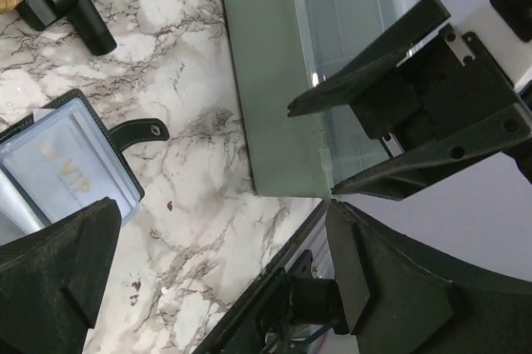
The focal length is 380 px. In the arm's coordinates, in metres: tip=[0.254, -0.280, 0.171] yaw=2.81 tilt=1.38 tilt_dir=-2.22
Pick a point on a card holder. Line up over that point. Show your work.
Card holder: pixel (50, 167)
Going straight down, the gripper lands at: (10, 236)
Gap right in the image ≈ 0.007 m
Gap up in the image ≈ 0.045 m
Image right, in the arm's axes = (cos(yaw), sin(yaw)) = (cos(2.81), sin(2.81)) = (-0.946, 0.326)
Image up, in the arm's axes = (-sin(yaw), cos(yaw)) = (-0.326, -0.946)
Move = gap right × image right + gap up × image up = 0.007 × (-0.946, 0.326) + 0.045 × (-0.326, -0.946) = (-0.021, -0.040) m
Target = tip + move = (0.254, -0.280) + (-0.021, -0.040) = (0.233, -0.320) m
Length of the move = √((-0.021)² + (-0.040)²) = 0.045 m
Lined up before moving (within 0.02 m)? 0.045 ≥ 0.02, so no
